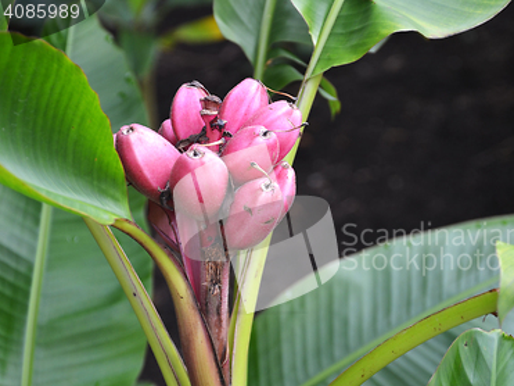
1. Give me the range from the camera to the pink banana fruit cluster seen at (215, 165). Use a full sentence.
In camera coordinates, the pink banana fruit cluster seen at (215, 165) has a depth of 46.3 cm.
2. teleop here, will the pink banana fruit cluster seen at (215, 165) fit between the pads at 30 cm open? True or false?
true
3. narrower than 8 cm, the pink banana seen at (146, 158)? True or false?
true
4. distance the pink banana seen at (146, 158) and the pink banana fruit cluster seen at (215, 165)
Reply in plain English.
Straight-line distance, the pink banana seen at (146, 158) to the pink banana fruit cluster seen at (215, 165): 5.7 cm.
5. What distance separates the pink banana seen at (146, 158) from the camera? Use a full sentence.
From the viewpoint of this photo, the pink banana seen at (146, 158) is 48.4 cm away.
